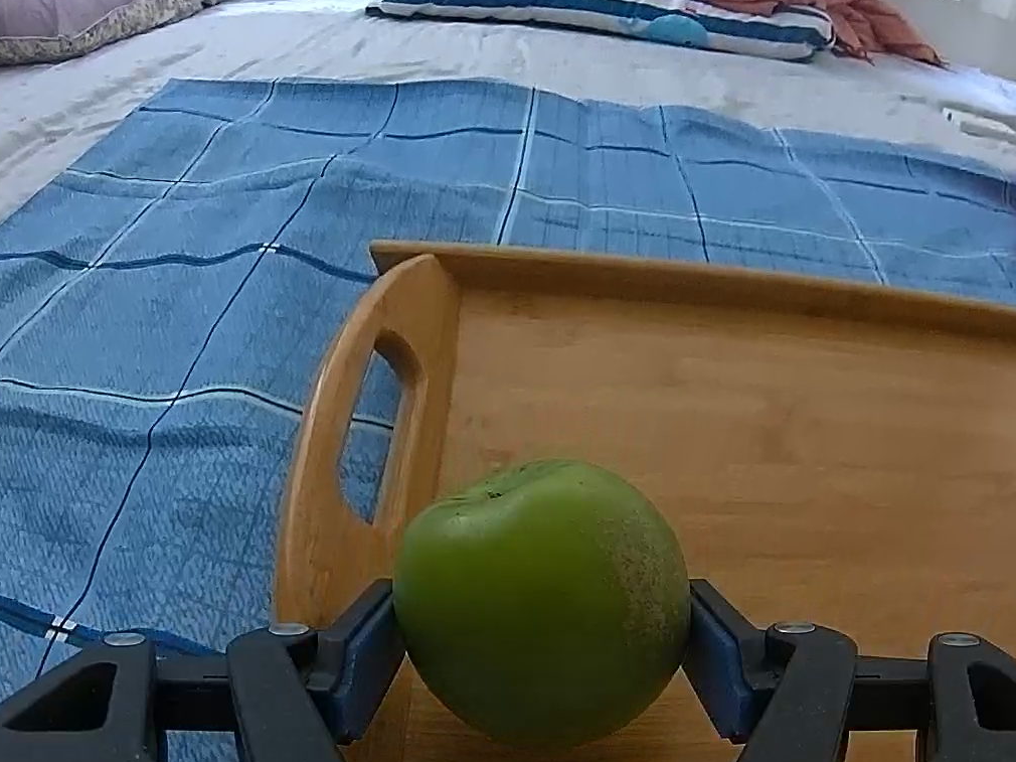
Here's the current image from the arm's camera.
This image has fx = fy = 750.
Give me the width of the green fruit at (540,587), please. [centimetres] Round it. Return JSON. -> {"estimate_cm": 5}
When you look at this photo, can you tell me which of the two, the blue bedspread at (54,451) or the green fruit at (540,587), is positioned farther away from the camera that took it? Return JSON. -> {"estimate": "blue bedspread"}
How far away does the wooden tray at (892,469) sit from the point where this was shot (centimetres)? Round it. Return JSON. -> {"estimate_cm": 25}
